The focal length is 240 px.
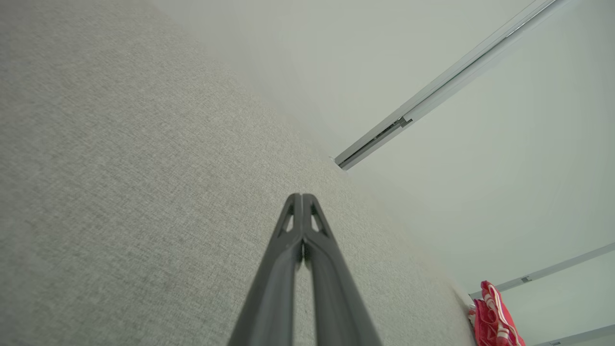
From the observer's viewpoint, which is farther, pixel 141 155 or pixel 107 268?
pixel 141 155

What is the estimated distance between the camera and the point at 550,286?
1036 millimetres

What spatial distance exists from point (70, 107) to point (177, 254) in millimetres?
123

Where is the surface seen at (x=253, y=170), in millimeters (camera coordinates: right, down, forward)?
(-55, -13, 241)

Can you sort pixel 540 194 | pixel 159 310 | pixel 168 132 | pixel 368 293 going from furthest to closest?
pixel 540 194 → pixel 368 293 → pixel 168 132 → pixel 159 310

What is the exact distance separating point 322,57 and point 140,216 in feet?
2.07

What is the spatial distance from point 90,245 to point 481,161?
3.077ft

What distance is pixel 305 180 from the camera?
0.30 m

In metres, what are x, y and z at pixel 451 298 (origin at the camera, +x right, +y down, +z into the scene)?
(0.289, 0.230, 0.460)

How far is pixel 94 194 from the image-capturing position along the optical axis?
0.13 metres

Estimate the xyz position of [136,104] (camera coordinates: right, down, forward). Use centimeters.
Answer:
(-14.1, -6.5, 18.9)

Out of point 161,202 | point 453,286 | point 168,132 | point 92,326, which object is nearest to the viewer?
point 92,326

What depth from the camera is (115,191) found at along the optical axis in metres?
0.14

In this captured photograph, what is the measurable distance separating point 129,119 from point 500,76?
2.717 feet

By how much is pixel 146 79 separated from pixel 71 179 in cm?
13.1

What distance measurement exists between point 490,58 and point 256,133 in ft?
2.20

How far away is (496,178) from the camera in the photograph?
0.78m

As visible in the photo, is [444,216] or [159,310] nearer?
[159,310]

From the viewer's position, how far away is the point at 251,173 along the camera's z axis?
0.775ft

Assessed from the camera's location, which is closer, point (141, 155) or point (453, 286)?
point (141, 155)

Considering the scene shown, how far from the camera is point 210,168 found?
204 mm

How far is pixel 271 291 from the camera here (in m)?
0.06

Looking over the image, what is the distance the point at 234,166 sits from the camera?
0.23 metres
